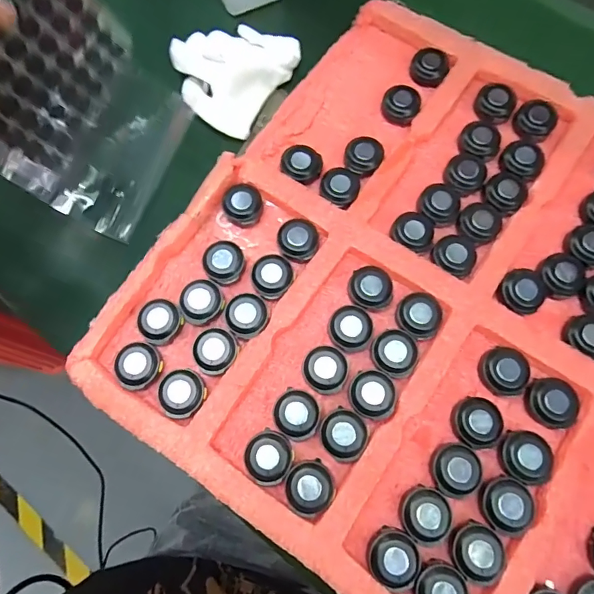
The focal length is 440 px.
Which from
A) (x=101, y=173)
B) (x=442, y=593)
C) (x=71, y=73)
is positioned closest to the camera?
(x=442, y=593)

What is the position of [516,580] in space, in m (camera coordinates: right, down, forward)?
(0.122, 0.157, 0.245)

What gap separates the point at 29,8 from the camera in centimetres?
27.1

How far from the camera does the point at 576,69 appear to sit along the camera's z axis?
467 mm

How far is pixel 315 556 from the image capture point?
25.0 centimetres

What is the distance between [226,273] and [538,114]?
0.849ft

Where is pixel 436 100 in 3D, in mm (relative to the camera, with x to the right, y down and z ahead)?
(106, -150, 337)

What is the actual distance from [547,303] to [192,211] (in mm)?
255

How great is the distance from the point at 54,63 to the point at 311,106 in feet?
0.596

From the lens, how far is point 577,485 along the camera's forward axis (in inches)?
10.30

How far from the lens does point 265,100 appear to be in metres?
0.363

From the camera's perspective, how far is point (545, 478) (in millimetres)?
261

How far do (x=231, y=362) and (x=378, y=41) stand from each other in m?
0.284

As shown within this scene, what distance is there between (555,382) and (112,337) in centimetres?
28.9

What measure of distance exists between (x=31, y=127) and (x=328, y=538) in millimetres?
329

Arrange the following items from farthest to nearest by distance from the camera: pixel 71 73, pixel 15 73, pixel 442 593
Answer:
pixel 71 73 > pixel 15 73 > pixel 442 593

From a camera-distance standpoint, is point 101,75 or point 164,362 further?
point 101,75

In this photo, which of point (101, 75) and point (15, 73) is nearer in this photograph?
point (15, 73)

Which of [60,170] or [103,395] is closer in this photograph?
[103,395]

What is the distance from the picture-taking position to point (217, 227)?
0.322 m

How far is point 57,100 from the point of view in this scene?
0.310 meters

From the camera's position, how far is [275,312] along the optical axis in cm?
29.4

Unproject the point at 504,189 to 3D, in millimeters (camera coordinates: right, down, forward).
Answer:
(146, -76, 313)
